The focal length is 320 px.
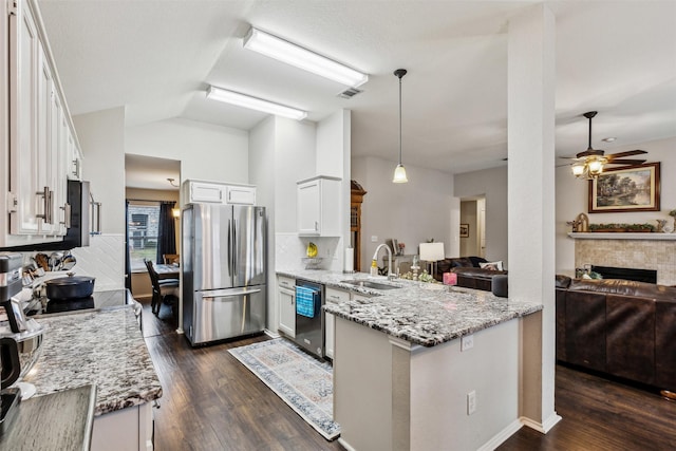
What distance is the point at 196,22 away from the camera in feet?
7.47

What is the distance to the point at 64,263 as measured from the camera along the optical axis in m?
3.04

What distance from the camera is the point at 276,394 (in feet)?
8.95

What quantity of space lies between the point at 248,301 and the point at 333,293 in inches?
58.0

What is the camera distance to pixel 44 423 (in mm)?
893

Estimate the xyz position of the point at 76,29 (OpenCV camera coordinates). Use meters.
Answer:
(-1.57, -1.18, 1.91)

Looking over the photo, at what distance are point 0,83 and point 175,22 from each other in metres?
1.80

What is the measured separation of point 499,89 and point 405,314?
2.90m

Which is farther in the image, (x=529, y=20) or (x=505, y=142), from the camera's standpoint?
(x=505, y=142)

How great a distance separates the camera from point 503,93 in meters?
3.59

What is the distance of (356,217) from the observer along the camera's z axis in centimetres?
589

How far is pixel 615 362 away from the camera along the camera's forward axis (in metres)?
2.82

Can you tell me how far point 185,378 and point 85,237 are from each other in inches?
68.7

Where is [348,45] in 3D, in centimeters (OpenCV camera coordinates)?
(8, -150, 265)

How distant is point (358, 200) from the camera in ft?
19.4

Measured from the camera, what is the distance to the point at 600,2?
2.14 meters

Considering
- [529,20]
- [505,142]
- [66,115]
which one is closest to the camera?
[66,115]

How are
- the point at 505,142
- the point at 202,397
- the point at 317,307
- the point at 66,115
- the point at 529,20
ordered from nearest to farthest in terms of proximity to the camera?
the point at 66,115, the point at 529,20, the point at 202,397, the point at 317,307, the point at 505,142

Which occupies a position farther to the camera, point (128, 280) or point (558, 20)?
point (128, 280)

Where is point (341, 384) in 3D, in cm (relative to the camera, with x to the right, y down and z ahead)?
(2, 105, 209)

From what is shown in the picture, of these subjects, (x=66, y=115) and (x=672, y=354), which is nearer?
(x=66, y=115)

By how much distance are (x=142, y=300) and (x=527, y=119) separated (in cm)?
746

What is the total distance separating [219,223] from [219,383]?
6.10 ft
